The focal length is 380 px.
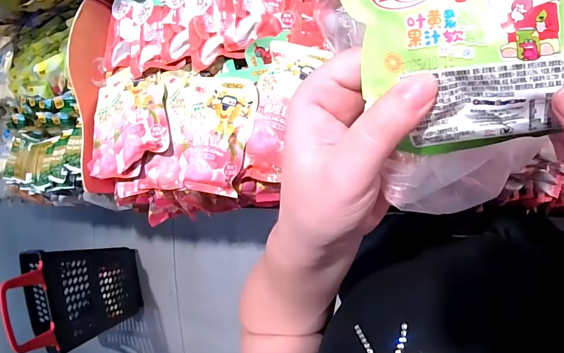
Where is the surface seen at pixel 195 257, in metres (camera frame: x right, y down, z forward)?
(-0.404, 0.348, 1.663)

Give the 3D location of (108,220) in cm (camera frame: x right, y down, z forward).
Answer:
(-96.5, 20.4, 190.3)

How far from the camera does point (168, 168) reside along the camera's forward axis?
1.295ft

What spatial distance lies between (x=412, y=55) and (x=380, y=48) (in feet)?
0.04

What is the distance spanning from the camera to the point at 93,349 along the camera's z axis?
204.6 centimetres

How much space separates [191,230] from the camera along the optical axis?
5.561 ft

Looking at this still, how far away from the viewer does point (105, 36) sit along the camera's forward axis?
16.03 inches

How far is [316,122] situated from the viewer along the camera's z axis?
0.16 metres

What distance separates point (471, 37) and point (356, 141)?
5.8 cm

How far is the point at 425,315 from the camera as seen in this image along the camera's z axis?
207mm

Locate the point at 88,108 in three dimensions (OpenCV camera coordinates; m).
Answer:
(-0.246, -0.084, 0.418)

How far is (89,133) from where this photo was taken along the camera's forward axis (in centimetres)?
41.8

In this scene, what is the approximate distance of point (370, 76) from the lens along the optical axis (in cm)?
14.8

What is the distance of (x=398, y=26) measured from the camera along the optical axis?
0.13 meters

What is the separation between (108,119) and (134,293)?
5.043 feet

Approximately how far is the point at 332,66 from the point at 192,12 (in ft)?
0.89
